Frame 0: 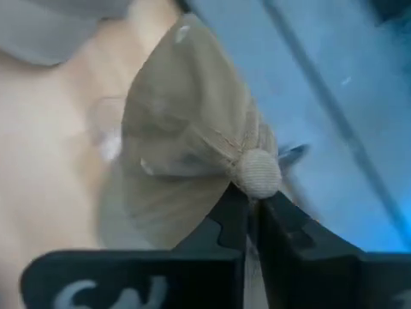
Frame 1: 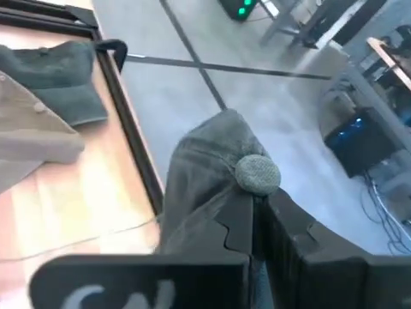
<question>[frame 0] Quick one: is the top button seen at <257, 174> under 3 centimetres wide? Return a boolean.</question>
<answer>True</answer>
